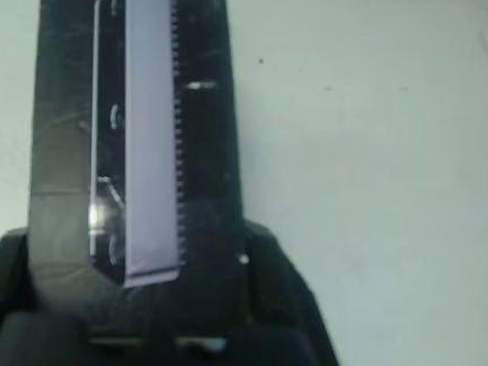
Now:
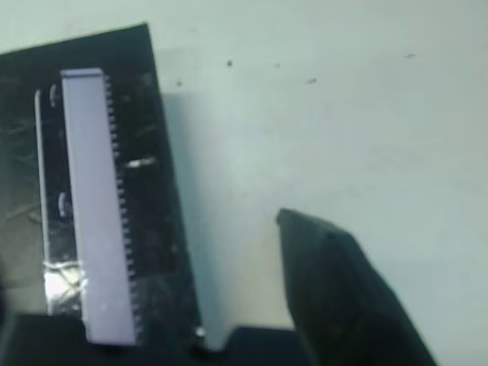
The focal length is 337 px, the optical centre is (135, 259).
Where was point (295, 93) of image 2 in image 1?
[298, 111]
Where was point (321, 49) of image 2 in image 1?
[321, 80]
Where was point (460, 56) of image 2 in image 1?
[427, 106]
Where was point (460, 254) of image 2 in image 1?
[422, 261]
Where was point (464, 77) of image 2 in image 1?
[429, 122]
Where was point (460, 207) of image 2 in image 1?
[422, 223]
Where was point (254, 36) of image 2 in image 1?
[267, 58]
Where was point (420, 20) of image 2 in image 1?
[398, 72]
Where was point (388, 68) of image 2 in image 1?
[371, 105]
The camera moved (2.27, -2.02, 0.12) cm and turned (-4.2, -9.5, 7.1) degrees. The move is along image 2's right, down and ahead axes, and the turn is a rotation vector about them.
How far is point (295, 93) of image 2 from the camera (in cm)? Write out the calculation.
In image 1: (298, 111)
Lens distortion: small
With the camera's turn undone = (298, 111) rotated by (4.2, 9.5, -7.1) degrees = (357, 38)
Disparity in x = 357 − 295 = 62 px
Pixels from centre = 357 − 135 = 222 px
Depth = (focal length × move right − pixels from centre × move ahead) ÷ disparity = (337 × 2.27 − 222 × 0.12) ÷ 62 = (764.99 − 26.64) ÷ 62 = 738.35 ÷ 62 = 11.9 cm
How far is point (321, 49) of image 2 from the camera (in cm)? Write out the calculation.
In image 1: (321, 80)
Lens distortion: small
With the camera's turn undone = (321, 80) rotated by (4.2, 9.5, -7.1) degrees = (383, -6)
Disparity in x = 383 − 321 = 62 px
Pixels from centre = 383 − 135 = 248 px
Depth = (focal length × move right − pixels from centre × move ahead) ÷ disparity = (337 × 2.27 − 248 × 0.12) ÷ 62 = (764.99 − 29.76) ÷ 62 = 735.23 ÷ 62 = 11.9 cm
